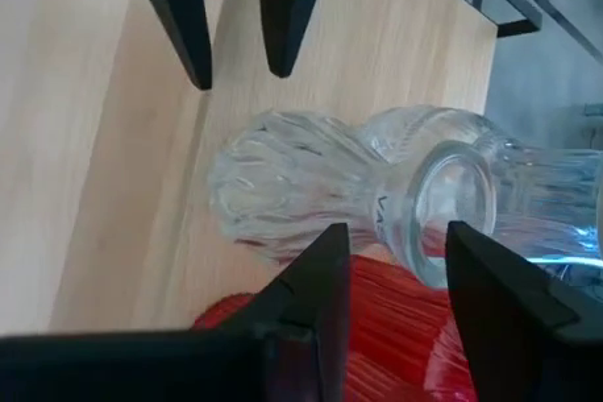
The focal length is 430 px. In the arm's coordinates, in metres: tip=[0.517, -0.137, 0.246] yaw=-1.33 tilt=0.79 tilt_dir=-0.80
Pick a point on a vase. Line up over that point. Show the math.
Vase: pixel (579, 197)
Going straight down, the gripper lands at: (226, 219)
Gap right in the image ~ 0.070 m
Gap up in the image ~ 0.012 m
Image right, in the arm's axes = (cos(yaw), sin(yaw)) = (cos(-1.33), sin(-1.33)) = (0.238, -0.971)
Image up, in the arm's axes = (-sin(yaw), cos(yaw)) = (0.971, 0.238)
Move = gap right * image right + gap up * image up = 0.070 * (0.238, -0.971) + 0.012 * (0.971, 0.238) = (0.028, -0.065) m
New position = tip + move = (0.517, -0.137) + (0.028, -0.065) = (0.545, -0.202) m
Distance to move = sqrt(0.028**2 + (-0.065)**2) = 0.071 m
Already lined up (within 0.02 m)? 0.071 >= 0.02, so no
